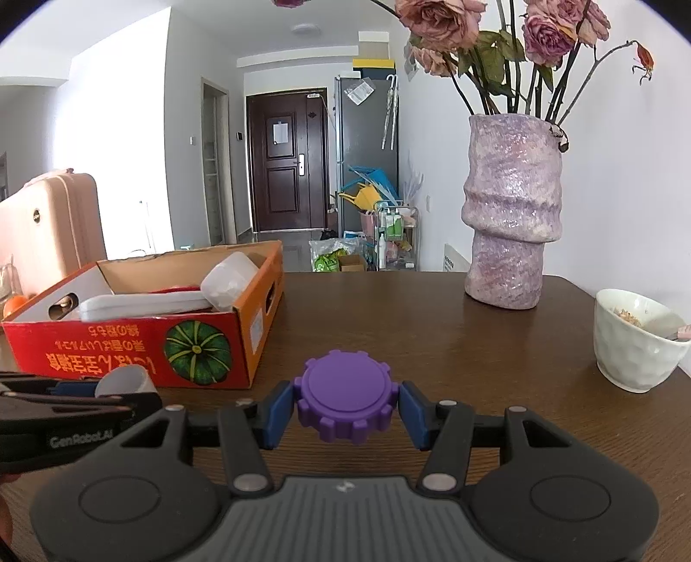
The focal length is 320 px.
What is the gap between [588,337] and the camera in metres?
0.305

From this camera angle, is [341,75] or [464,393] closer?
[464,393]

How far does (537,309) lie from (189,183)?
3.230 metres

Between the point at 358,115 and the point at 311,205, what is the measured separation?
6.974 feet

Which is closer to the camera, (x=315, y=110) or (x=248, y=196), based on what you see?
(x=315, y=110)

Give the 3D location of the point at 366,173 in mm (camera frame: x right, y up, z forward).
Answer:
(152, 1088, 2361)

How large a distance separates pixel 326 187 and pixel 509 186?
14.522 ft

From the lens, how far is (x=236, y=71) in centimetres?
335.2

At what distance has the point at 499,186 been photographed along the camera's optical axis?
316 millimetres

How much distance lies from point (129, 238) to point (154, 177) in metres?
0.651

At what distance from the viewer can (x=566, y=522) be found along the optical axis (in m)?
0.037

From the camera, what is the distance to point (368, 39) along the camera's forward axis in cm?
258.3

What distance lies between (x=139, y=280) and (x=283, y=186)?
14.382 ft

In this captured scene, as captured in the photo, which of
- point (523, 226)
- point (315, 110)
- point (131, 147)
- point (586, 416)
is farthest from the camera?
point (315, 110)

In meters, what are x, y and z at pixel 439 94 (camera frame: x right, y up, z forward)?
(0.443, 1.041, 1.231)

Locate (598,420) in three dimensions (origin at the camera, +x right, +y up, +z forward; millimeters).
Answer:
(202, -87, 188)

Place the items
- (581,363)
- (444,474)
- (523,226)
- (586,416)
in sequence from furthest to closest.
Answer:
(523,226), (581,363), (586,416), (444,474)

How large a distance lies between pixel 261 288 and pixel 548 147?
348 millimetres

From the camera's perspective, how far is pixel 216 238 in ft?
11.759

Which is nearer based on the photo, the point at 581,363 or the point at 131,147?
the point at 581,363

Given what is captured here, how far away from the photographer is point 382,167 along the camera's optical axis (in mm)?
2697

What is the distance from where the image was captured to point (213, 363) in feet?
0.764

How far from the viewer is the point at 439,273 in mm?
507
